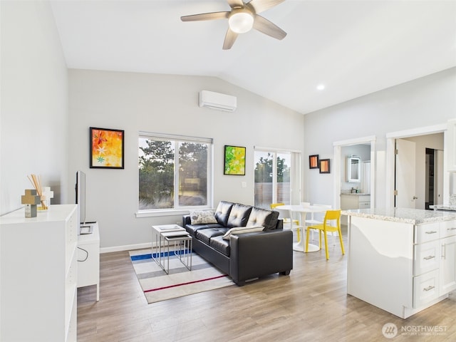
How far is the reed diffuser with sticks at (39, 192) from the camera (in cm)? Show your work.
Opposite edges: (31, 174), (47, 209)
Actual size ≈ 24.3 cm
Size in the image = sqrt((47 - 31)^2 + (209 - 174)^2) = 38 px
Focal length ≈ 250 px
Depth = focal length * actual size / size in the image = 250 * 24.3 / 38 = 159.9 cm
